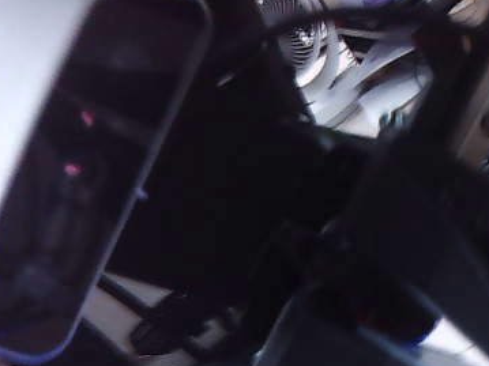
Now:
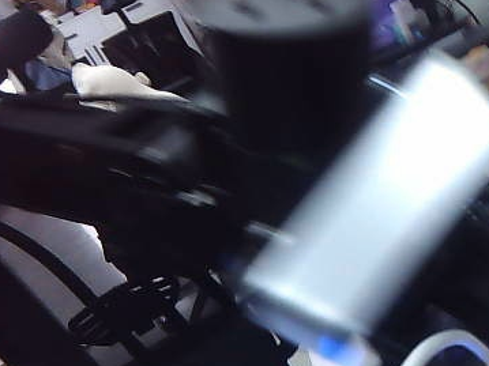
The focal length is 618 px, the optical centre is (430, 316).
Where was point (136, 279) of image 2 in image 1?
[186, 285]
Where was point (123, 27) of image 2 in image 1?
hidden
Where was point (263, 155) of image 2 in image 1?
moved
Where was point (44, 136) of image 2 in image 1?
moved
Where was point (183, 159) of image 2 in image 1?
moved
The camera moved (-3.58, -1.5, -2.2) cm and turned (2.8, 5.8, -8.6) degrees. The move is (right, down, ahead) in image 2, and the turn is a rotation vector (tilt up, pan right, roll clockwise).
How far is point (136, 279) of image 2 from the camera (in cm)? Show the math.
Match in image 1: (186, 285)
Lens distortion: small
With the camera's turn undone = (186, 285) rotated by (-2.8, -5.8, 8.6) degrees = (117, 272)
Parallax in x = 117 - 136 = -19 px
Pixels from centre = 117 - 430 = -313 px
Depth = (focal length · move right - pixels from centre · move ahead) / parallax = (618 · (-3.58) - (-313) · (-2.2)) / (-19) = (-2212.44 - 688.6) / (-19) = -2901.04 / (-19) = 152.7 cm
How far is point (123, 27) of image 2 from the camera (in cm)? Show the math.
Match in image 1: hidden, so can't triangulate
Depth ≈ 331.1 cm
